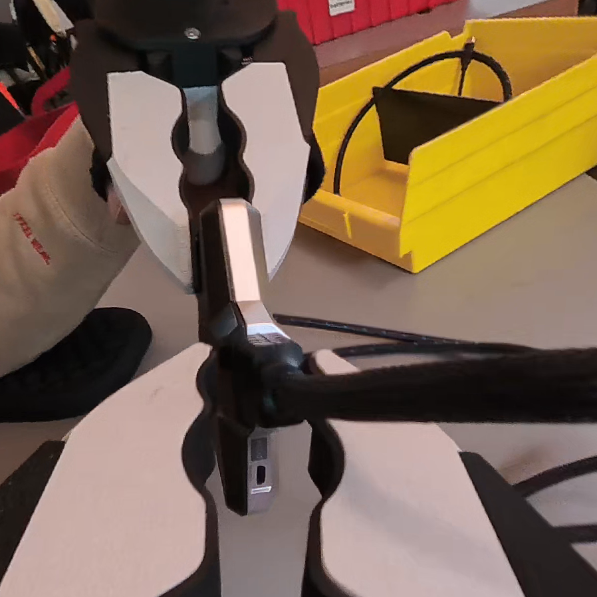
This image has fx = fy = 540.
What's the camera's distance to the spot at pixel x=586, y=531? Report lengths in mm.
236mm
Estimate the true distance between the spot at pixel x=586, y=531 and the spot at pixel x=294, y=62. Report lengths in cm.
23.7cm
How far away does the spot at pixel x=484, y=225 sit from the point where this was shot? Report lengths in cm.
47.3cm
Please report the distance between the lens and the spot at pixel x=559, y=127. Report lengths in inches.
18.5in
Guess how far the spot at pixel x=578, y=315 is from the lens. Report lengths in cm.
36.9cm
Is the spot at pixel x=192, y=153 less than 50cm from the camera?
yes
